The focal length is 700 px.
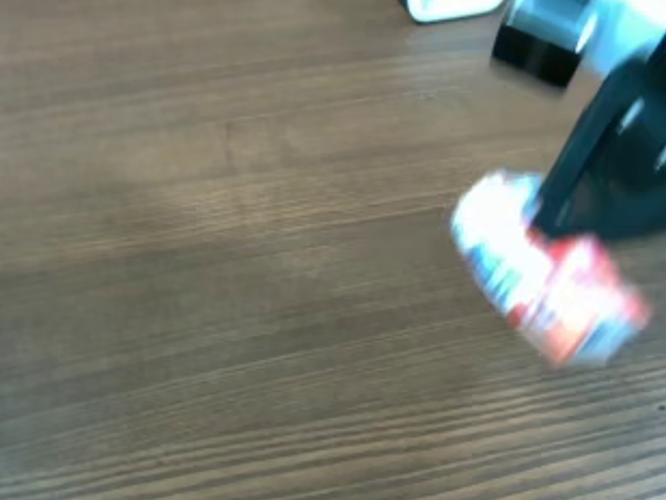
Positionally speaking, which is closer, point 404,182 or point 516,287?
point 516,287

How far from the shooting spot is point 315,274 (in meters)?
0.379

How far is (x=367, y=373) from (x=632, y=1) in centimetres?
20.0

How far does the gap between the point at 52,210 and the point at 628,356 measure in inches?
12.72

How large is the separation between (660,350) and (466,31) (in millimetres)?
297

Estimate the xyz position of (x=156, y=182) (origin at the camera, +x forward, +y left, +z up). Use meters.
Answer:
(0.419, 0.104, 0.039)

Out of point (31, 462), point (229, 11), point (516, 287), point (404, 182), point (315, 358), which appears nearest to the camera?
point (516, 287)

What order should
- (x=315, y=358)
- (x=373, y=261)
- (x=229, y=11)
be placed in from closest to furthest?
(x=315, y=358) → (x=373, y=261) → (x=229, y=11)

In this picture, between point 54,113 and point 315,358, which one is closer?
point 315,358

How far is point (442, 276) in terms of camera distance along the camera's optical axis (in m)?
0.384

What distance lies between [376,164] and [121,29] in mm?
225

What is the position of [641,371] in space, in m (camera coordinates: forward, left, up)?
(0.350, -0.157, -0.062)

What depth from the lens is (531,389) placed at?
1.112 ft

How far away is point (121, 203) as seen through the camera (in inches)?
15.95

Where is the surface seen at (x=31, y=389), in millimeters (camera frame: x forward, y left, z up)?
(323, 141, -65)

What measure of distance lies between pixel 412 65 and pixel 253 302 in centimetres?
24.0

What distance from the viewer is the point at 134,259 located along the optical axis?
379 mm

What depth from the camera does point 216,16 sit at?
541 mm

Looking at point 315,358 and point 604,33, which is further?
point 315,358

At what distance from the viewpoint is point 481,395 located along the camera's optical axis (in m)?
0.335

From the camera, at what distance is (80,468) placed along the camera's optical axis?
29.8 cm

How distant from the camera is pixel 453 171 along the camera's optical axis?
0.441 metres

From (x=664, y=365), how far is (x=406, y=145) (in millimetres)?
204
